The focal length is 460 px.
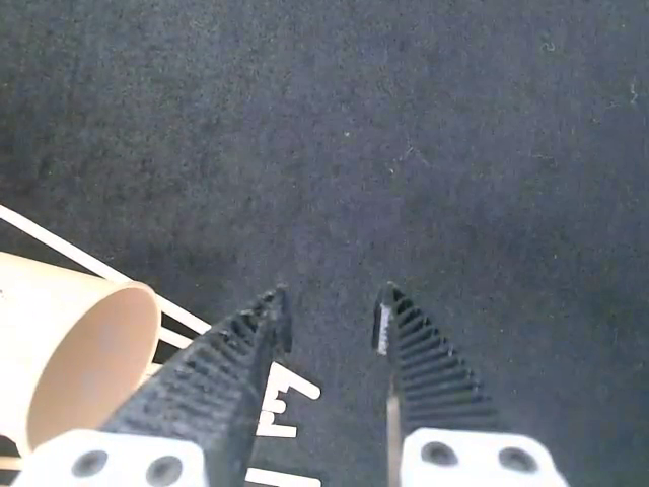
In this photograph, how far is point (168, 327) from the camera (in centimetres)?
22.4

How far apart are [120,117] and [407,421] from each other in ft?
0.653

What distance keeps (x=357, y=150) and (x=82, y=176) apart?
0.133 meters

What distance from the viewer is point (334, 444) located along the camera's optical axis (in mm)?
225

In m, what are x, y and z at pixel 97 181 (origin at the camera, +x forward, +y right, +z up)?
(0.222, -0.106, 0.027)

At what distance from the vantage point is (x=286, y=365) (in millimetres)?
224

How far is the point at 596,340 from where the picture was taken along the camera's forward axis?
223 mm

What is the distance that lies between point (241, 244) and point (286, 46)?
9.7cm

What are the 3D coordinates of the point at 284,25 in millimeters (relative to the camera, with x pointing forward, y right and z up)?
(220, -16, 100)

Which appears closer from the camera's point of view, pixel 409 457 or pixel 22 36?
pixel 409 457

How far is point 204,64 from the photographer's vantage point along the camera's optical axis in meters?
0.221

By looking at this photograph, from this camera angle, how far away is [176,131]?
0.222 meters

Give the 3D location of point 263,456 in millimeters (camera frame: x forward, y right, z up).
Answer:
(226, -27, -107)

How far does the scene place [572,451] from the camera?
0.737ft

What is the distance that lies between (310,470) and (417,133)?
0.171 m

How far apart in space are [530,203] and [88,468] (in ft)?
0.683

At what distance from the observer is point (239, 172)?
222 mm

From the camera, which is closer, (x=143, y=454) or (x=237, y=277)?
(x=143, y=454)

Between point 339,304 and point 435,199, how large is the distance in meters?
0.069

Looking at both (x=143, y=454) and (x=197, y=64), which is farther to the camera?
(x=197, y=64)

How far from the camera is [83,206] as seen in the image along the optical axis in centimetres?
22.3
